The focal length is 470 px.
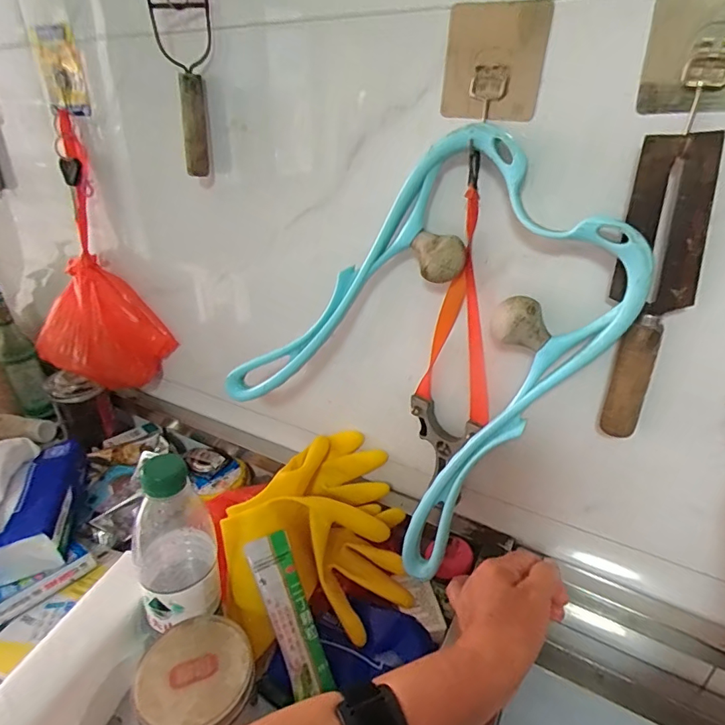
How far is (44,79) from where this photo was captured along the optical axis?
1.815 feet

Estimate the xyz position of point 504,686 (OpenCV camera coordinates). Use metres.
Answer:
(0.092, 0.209, 0.304)

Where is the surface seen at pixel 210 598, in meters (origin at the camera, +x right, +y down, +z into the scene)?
(-0.128, 0.199, 0.397)

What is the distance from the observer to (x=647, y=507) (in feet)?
1.283

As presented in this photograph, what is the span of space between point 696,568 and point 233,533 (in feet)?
1.321

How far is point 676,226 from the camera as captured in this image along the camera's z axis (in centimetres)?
29.5

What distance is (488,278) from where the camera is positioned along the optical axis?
0.389 meters

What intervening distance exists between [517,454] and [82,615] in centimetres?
39.8

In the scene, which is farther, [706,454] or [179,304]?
[179,304]

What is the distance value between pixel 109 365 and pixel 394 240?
0.427 m

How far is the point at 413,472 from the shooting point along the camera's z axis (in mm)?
542

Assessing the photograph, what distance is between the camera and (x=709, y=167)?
0.893 feet

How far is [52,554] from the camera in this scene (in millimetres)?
478

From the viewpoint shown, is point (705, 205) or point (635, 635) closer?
point (705, 205)

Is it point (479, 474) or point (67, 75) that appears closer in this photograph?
point (479, 474)

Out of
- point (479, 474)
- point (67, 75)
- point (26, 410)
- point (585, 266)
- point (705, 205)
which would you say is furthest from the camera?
point (26, 410)

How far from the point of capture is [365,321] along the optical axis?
1.543 feet

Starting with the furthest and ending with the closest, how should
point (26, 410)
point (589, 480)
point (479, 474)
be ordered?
point (26, 410), point (479, 474), point (589, 480)

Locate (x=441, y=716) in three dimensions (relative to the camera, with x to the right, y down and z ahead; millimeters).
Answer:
(48, 217, 289)

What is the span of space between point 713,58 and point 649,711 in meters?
0.513

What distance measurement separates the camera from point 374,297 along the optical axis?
1.484ft

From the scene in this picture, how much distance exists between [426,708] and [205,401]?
1.687ft

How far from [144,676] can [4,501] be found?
272mm
